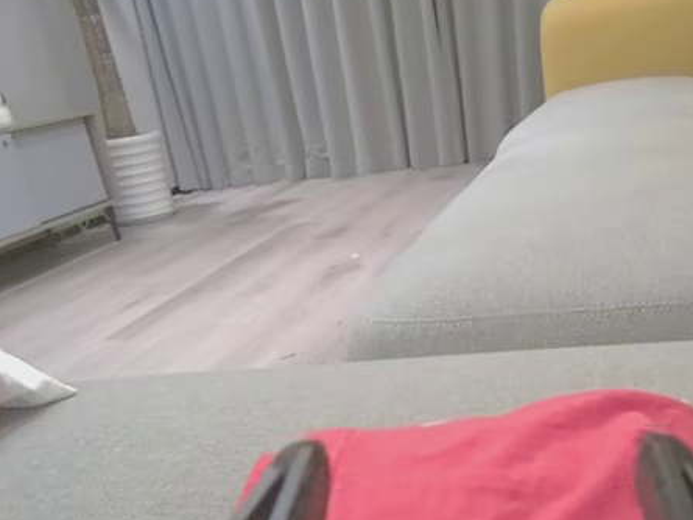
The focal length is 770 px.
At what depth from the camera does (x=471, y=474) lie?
0.257m

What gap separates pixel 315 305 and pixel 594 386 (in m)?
1.634

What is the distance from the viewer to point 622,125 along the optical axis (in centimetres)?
149.3

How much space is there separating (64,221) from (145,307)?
1011mm

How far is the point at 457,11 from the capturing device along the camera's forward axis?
385.4cm

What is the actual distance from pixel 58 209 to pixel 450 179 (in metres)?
1.587

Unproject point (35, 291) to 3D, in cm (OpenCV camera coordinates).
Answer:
(-101.0, 11.9, 272.3)

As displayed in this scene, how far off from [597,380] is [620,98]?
184.9cm

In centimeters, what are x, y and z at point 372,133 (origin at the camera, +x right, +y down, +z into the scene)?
(14.7, -63.5, 412.9)

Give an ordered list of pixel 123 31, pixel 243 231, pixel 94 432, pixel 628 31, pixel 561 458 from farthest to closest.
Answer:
1. pixel 123 31
2. pixel 243 231
3. pixel 628 31
4. pixel 94 432
5. pixel 561 458

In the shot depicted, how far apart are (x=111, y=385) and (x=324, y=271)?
1.758 meters

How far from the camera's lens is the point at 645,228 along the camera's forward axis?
2.499 ft

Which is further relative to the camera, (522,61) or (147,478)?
(522,61)

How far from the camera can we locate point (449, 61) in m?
3.925

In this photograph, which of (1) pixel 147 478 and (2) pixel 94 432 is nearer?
(1) pixel 147 478

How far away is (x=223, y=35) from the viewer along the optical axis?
4263 millimetres

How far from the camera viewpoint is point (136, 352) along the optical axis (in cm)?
189.1

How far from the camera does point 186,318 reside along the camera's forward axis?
211.3 cm

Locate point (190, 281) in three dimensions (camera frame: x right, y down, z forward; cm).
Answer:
(-47.2, 7.4, 249.6)

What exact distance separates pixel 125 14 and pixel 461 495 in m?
4.409

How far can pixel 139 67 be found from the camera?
14.259 ft

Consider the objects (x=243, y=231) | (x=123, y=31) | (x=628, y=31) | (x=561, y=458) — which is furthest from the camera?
(x=123, y=31)

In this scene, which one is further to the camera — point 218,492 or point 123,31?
point 123,31
